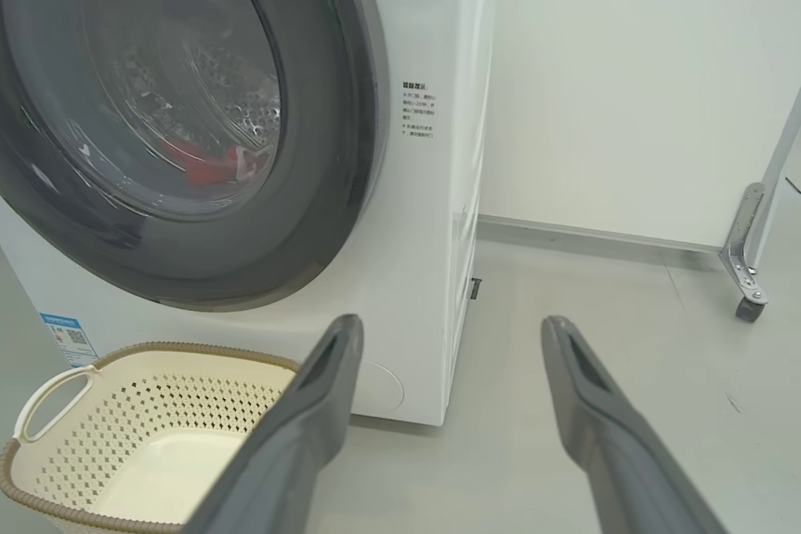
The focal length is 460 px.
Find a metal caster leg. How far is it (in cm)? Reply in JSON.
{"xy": [741, 272], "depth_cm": 94.2}
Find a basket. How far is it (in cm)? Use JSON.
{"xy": [118, 467], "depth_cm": 55.5}
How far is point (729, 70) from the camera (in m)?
0.796
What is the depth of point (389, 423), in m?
0.648
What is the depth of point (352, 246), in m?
0.471
